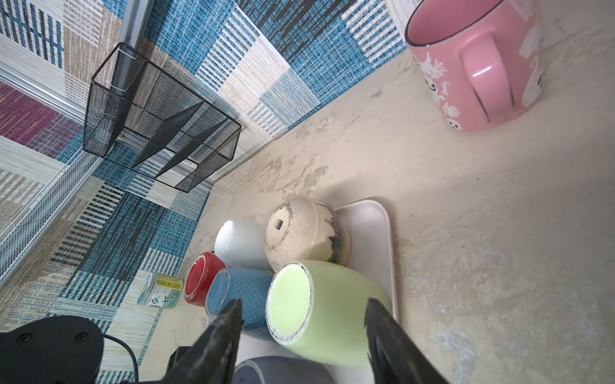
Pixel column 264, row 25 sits 0.44 m from the camera.
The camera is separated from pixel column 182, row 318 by 0.56 m.
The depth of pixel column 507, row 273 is 0.17 m.
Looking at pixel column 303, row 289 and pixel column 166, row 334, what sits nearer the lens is pixel column 303, row 289.
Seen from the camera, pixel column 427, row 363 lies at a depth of 0.06 m.
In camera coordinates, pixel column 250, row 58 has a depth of 0.50 m.
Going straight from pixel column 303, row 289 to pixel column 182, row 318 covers 0.55 m.
